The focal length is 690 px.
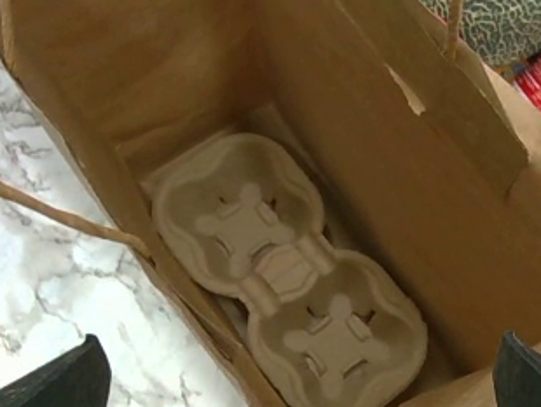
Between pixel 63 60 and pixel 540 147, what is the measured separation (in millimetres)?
267

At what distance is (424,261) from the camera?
375 millimetres

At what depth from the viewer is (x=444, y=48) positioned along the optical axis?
214 mm

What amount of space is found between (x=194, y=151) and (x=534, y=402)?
0.430 metres

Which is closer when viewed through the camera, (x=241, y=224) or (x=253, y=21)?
(x=253, y=21)

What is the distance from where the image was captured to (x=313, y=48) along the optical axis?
34.3 cm

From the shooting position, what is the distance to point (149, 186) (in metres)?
0.521

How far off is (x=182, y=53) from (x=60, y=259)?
19.2 cm

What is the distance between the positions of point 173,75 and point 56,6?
107mm

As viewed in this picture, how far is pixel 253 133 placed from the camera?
0.535 m

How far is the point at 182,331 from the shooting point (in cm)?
49.4

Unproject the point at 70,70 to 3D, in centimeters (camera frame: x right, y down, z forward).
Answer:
(-10.8, -7.1, 39.0)

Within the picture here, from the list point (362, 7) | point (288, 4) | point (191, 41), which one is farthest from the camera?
point (191, 41)

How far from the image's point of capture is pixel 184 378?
0.482 metres

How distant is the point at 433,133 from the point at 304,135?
9.32 inches

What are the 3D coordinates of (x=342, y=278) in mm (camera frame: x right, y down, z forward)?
(50, 52, 464)

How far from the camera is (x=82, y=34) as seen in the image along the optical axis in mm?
370

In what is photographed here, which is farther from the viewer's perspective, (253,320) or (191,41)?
(253,320)

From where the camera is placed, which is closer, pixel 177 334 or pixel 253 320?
pixel 253 320

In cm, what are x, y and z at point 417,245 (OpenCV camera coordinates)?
(8.0, 2.3, 36.8)

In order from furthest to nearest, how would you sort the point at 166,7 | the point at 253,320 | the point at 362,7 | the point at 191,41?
the point at 253,320
the point at 191,41
the point at 166,7
the point at 362,7

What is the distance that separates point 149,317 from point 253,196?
0.116m

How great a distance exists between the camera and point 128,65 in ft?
1.342
